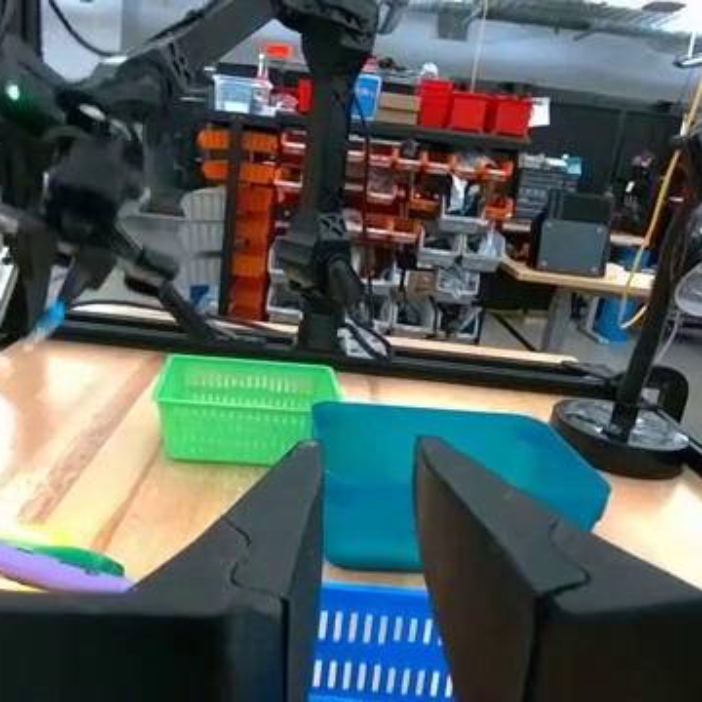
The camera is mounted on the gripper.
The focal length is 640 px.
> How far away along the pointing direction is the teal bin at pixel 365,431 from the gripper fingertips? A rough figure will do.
35 cm forward.
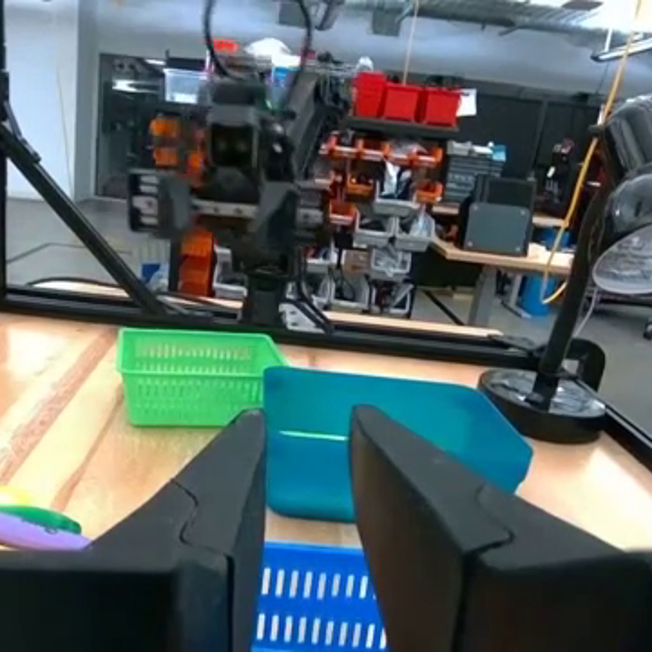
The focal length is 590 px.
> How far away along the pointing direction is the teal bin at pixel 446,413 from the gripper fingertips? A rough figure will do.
34 cm forward.
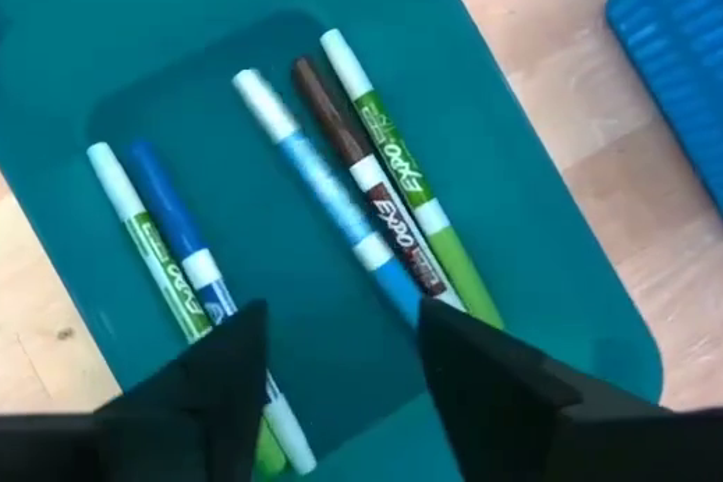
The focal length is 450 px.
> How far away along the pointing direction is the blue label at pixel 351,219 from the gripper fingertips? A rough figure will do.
8 cm forward.
